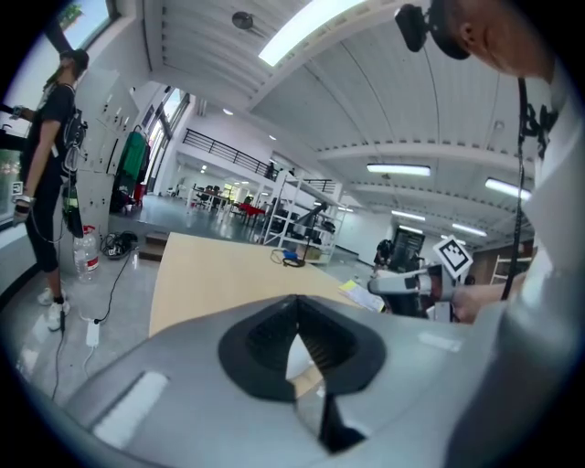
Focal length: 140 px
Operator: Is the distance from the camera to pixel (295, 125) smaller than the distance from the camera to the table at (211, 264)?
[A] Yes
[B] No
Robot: [B] No
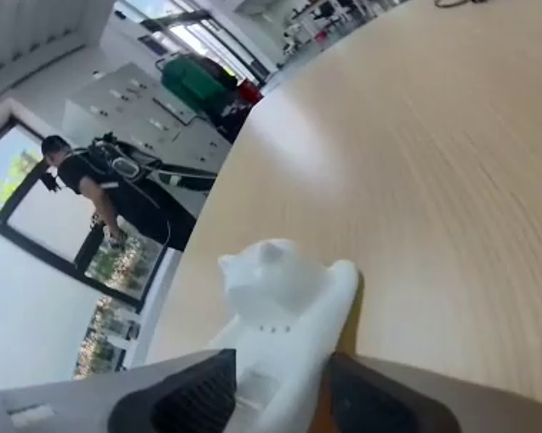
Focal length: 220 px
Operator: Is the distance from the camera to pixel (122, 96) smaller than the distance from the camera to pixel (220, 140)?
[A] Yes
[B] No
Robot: [A] Yes
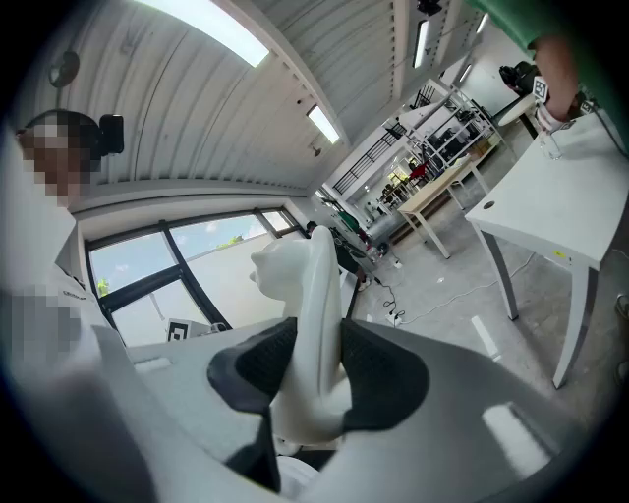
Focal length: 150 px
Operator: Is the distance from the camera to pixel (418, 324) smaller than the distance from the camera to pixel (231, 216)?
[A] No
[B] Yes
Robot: [B] Yes
